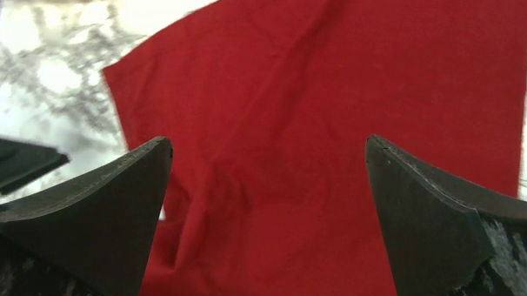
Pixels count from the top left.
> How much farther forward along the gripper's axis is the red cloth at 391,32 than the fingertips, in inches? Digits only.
6.4
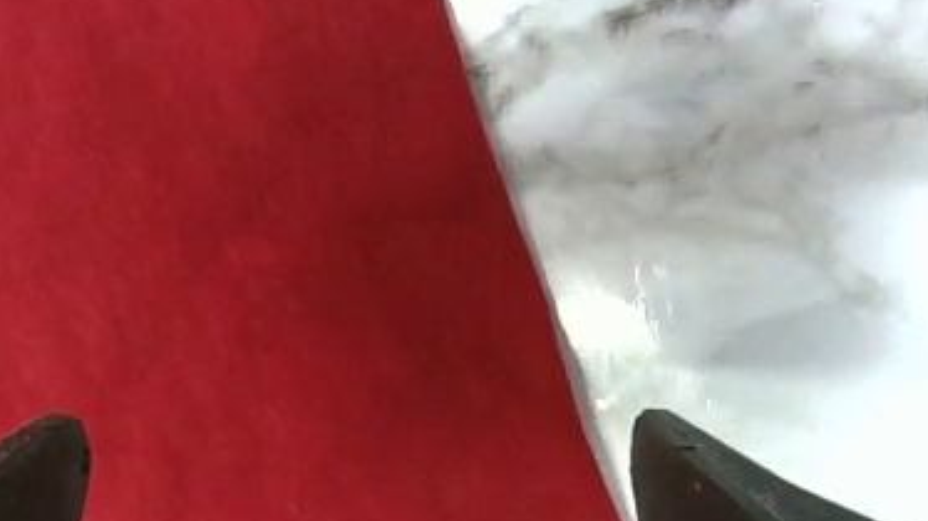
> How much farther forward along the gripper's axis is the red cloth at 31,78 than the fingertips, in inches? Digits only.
2.6
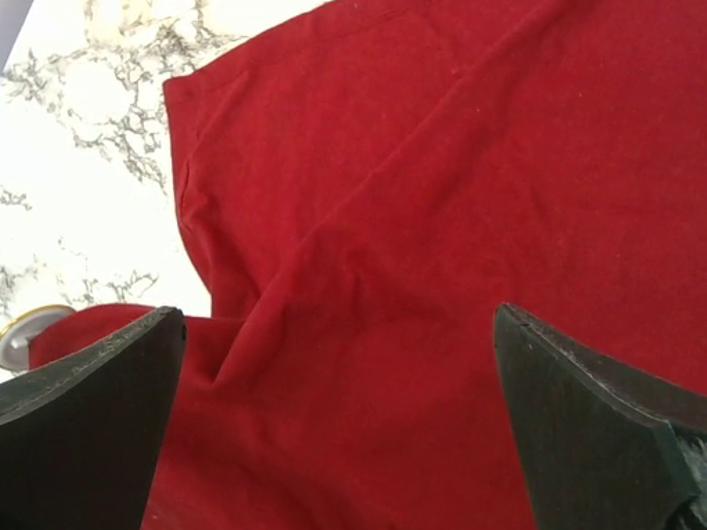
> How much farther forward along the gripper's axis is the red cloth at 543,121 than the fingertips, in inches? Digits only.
6.1
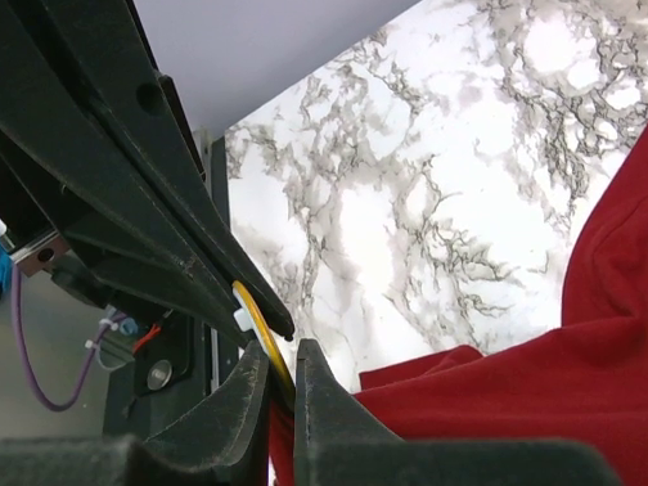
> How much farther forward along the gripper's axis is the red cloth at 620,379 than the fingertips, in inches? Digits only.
2.1
